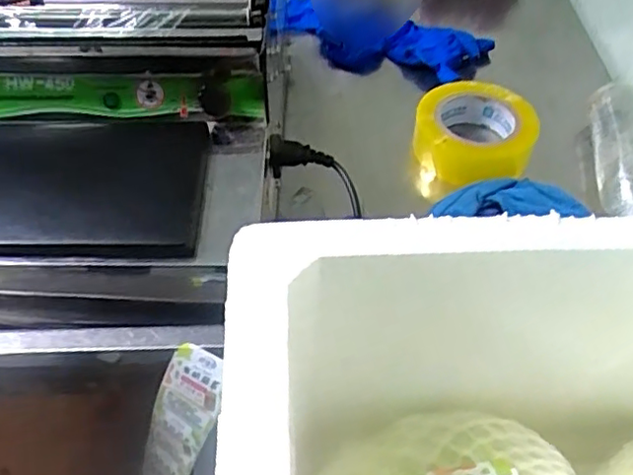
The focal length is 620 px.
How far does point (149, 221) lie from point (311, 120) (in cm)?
38.2

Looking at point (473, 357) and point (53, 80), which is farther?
point (53, 80)

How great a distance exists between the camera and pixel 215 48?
49.1cm

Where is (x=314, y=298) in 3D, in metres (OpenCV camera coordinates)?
(-0.001, 0.030, 0.310)

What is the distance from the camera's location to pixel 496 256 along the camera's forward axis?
29.0 cm

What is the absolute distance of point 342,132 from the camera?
78.0cm

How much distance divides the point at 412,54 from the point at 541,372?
46.6 centimetres

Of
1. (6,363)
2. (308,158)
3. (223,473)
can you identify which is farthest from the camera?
(308,158)

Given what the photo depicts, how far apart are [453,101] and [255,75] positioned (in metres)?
0.245

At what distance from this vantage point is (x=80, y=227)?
45.4 centimetres

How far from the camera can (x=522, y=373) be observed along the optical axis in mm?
389

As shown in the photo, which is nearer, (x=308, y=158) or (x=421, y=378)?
(x=421, y=378)

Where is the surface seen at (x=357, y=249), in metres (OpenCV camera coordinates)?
(0.019, 0.006, 0.287)

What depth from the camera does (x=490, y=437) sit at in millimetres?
386

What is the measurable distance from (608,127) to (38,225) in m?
0.521

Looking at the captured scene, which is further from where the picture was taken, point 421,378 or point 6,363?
point 6,363

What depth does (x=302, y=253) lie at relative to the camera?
0.283m

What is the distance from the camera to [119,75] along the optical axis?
20.22 inches

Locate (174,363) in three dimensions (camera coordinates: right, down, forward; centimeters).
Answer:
(-11.1, 9.8, 48.6)

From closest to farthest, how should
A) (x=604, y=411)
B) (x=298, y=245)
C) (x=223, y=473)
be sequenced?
(x=223, y=473) < (x=298, y=245) < (x=604, y=411)

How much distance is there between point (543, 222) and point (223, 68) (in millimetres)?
307

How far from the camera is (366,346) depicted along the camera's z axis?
0.351m

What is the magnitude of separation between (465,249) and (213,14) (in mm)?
348
